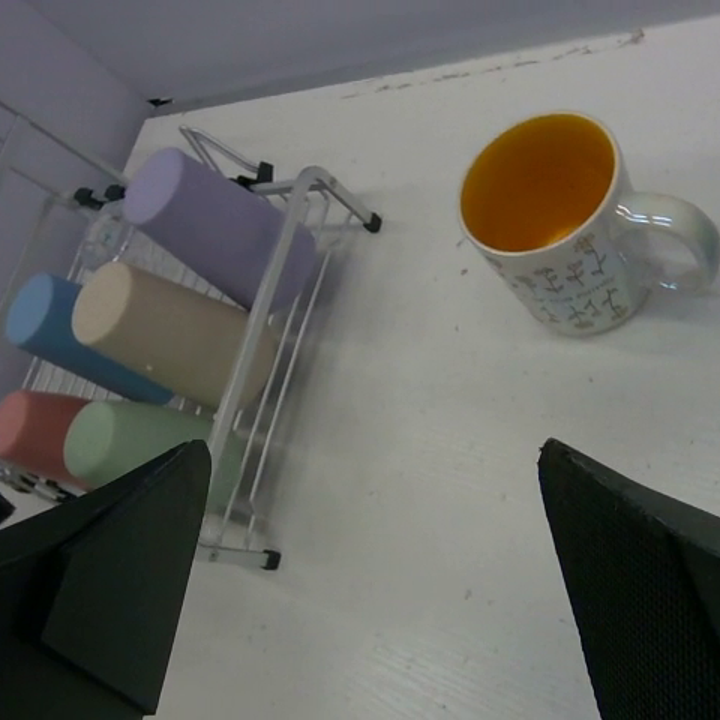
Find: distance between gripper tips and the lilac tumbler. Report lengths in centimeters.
About 30.5cm
